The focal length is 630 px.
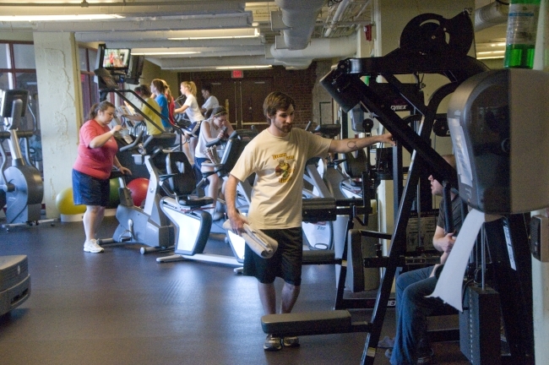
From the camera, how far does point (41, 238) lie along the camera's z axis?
757 cm

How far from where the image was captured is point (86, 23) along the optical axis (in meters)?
8.54

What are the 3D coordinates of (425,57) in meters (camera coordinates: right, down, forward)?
(0.55, -0.46, 2.30)

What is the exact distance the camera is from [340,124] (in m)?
7.22

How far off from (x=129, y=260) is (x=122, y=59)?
2704mm

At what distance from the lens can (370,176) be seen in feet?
11.6

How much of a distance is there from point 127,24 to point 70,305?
5271 mm

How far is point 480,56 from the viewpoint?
13.5 m

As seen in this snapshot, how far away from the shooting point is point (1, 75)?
9.60m

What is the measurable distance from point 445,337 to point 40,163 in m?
8.30

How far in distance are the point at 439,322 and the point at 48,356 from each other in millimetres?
2394

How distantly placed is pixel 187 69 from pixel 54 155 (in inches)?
316

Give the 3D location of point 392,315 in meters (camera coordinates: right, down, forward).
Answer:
(0.78, 0.89, 4.18)

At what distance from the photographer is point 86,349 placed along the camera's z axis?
3713 millimetres

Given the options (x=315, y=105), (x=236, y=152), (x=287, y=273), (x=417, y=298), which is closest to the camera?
(x=417, y=298)

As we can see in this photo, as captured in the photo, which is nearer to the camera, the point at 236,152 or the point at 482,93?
the point at 482,93

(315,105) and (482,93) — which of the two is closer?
(482,93)

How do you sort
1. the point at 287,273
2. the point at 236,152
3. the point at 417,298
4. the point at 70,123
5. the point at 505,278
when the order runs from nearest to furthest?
the point at 505,278 < the point at 417,298 < the point at 287,273 < the point at 236,152 < the point at 70,123

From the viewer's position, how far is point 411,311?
9.51 feet

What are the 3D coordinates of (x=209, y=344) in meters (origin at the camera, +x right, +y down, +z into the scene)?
(-0.39, 0.96, 3.74)

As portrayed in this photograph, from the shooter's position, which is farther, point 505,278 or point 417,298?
point 417,298

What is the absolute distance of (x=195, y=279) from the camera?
538 cm

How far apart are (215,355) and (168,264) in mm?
2520
